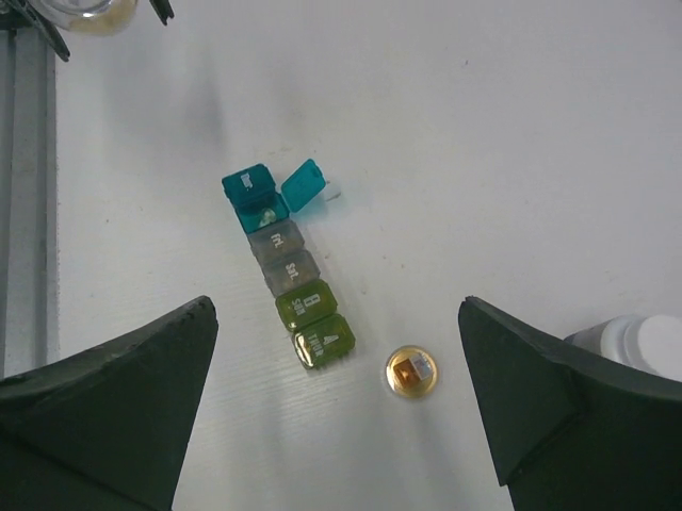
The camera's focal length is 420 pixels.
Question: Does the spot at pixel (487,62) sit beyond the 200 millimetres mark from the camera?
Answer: yes

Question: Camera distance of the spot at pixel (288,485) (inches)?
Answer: ~10.9 inches

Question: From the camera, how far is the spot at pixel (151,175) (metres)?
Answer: ~0.365 metres

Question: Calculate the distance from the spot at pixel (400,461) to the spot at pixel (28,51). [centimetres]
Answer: ~52.0 centimetres

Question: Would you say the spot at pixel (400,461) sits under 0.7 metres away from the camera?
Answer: yes

